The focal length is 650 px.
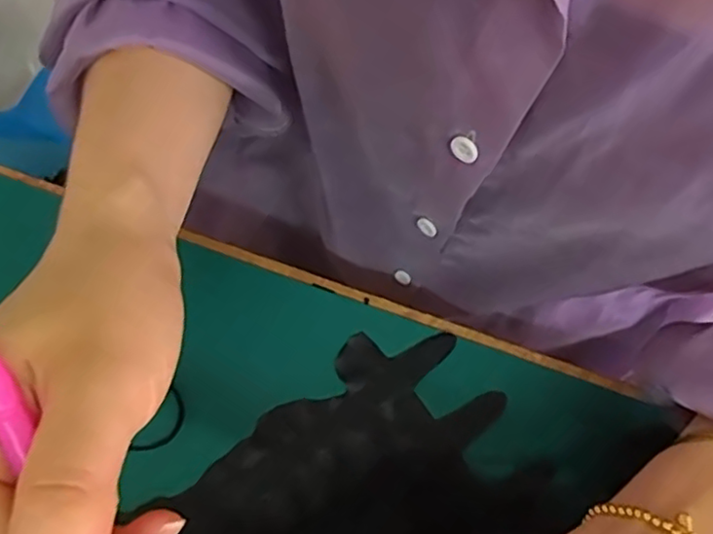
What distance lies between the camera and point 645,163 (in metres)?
0.22

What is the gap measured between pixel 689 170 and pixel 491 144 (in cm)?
6.5

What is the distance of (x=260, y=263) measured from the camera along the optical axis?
0.34 metres

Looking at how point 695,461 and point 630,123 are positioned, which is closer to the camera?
point 630,123

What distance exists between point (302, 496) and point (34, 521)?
0.634 ft

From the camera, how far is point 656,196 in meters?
0.23

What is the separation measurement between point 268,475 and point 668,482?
174 millimetres

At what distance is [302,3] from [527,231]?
0.13m

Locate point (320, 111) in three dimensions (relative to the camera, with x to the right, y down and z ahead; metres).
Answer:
(-0.017, -0.071, 0.299)

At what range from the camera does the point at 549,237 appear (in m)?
0.28

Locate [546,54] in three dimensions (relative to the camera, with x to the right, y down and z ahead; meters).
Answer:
(0.057, -0.064, 0.202)

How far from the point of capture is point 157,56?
0.26m

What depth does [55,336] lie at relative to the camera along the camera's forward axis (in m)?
0.16

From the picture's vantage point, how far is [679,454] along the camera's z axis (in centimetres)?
23.8

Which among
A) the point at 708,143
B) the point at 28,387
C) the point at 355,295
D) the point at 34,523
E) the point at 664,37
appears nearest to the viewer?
the point at 34,523

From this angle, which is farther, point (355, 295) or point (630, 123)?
point (355, 295)

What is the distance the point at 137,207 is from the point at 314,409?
16.1cm

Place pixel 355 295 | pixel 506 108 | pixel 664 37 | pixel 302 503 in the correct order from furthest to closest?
pixel 355 295, pixel 302 503, pixel 506 108, pixel 664 37

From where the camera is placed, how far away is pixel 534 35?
0.655 ft

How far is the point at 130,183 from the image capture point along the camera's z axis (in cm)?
20.3

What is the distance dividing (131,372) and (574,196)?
172mm

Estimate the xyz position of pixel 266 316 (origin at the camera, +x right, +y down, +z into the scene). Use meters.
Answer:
(-0.051, 0.028, 0.358)

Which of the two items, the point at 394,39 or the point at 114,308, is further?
the point at 394,39
